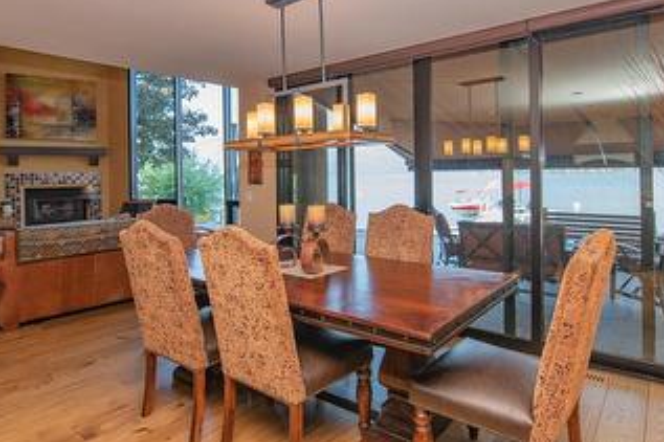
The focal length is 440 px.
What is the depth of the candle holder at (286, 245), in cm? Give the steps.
Endpoints: (284, 226), (288, 267)
Physical size ≈ 28.8 cm
Apparent size = √((288 - 284)² + (267 - 226)²) = 41 px
Distance = focal length · physical size / apparent size = 440 · 28.8 / 41 = 309.1 cm
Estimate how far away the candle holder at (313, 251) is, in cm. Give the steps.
Endpoints: (313, 223), (308, 274)
Physical size ≈ 29.2 cm
Apparent size = √((313 - 308)² + (274 - 223)²) = 51 px
Distance = focal length · physical size / apparent size = 440 · 29.2 / 51 = 251.9 cm
